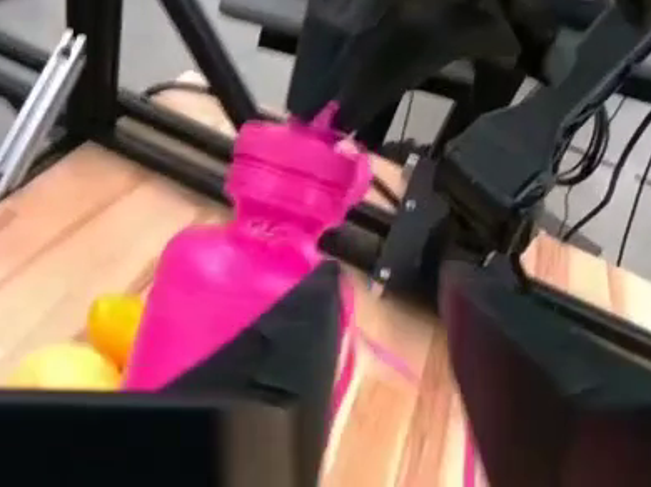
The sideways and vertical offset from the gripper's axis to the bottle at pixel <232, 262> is 1.8 inches left and 1.0 inches down.
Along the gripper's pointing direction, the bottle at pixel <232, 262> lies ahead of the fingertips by 2.2 inches.
